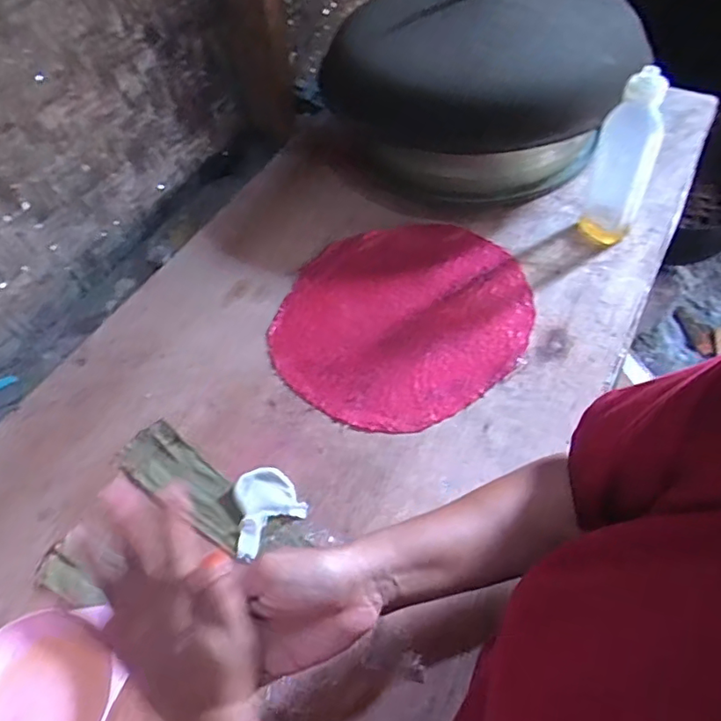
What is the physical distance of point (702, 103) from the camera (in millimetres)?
937

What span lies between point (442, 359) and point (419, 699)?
36.7 centimetres

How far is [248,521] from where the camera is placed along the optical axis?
59.2cm

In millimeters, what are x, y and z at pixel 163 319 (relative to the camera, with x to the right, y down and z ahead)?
(-277, -57, 793)

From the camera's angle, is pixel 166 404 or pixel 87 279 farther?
pixel 87 279

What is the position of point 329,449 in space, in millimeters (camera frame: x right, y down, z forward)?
(-36, 102, 644)

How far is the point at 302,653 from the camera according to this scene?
15.36 inches

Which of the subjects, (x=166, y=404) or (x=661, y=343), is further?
(x=661, y=343)

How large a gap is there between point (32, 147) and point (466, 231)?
630 mm

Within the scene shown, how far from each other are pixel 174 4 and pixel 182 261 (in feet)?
1.368

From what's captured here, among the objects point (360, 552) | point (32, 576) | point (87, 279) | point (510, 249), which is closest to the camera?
point (360, 552)

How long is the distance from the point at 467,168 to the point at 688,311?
132.7cm

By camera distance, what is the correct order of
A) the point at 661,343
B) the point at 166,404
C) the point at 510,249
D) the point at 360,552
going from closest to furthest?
the point at 360,552, the point at 166,404, the point at 510,249, the point at 661,343

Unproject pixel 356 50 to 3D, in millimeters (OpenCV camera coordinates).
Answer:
(-6, -455, 830)

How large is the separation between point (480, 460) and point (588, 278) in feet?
1.020

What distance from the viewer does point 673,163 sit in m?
0.885

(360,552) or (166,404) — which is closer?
(360,552)

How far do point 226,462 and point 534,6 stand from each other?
0.722 meters

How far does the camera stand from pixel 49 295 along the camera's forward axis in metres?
0.908

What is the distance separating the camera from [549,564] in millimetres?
511

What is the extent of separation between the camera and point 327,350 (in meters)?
0.731

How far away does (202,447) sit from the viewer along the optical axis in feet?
2.154

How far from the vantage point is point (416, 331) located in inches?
28.95
